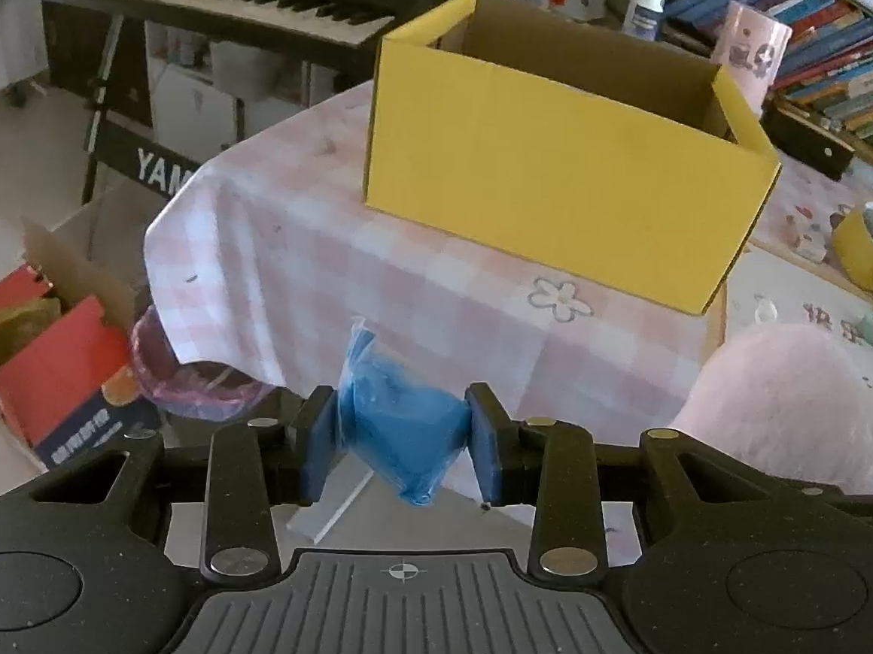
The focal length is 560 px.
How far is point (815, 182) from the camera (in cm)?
56.9
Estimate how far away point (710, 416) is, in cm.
16.5
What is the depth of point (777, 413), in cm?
14.6
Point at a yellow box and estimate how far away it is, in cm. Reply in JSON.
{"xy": [602, 155], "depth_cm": 29.3}
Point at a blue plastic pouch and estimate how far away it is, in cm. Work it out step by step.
Position in the image: (406, 426)
Opposite edges: (358, 455), (419, 379)
Size in the image = sqrt((419 - 358)**2 + (455 - 379)**2) = 97 px
True size ~ 2.5 cm
Distance = focal length * true size / size in the image = 560 * 2.5 / 97 = 14.4 cm
